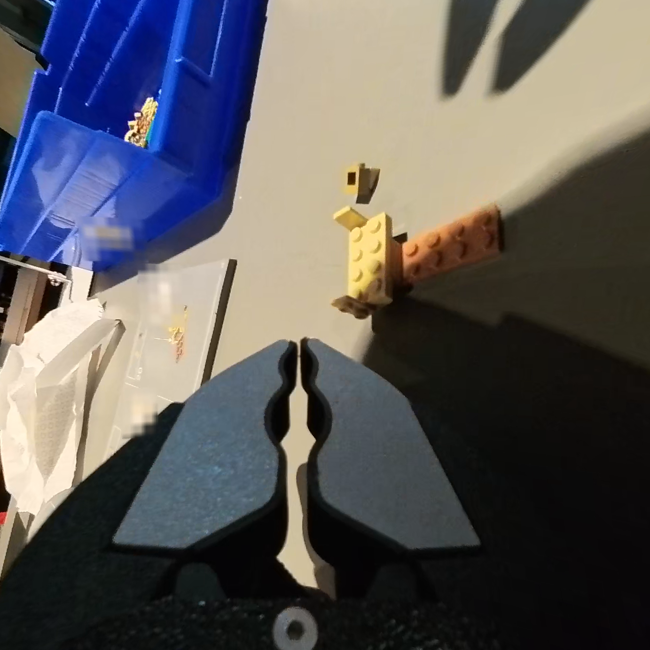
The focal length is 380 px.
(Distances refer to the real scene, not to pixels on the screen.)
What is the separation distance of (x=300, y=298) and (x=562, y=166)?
10.6 cm

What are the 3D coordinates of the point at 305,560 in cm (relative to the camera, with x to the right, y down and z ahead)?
(-0.8, 9.1, 13.4)

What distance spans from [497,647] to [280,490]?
4.0 cm

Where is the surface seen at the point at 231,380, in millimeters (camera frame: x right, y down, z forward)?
(-26, 16, 100)

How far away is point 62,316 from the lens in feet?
1.327

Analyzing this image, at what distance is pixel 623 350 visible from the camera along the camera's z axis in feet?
0.310

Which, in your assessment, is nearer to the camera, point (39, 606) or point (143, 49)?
point (39, 606)

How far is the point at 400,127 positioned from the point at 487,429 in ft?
0.411

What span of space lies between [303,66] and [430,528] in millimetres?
252

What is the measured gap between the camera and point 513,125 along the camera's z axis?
0.134m

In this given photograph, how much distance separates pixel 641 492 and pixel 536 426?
0.95 inches

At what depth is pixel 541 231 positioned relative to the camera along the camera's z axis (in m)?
0.117

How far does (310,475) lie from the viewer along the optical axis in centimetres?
7.2

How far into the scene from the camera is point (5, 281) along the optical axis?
3.306m

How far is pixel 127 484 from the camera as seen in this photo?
0.221 feet

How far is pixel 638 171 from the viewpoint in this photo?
0.106 meters

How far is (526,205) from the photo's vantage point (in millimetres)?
122

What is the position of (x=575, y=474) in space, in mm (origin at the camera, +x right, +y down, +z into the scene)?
(60, 37, 91)

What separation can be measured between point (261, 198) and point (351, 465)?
19.1 cm
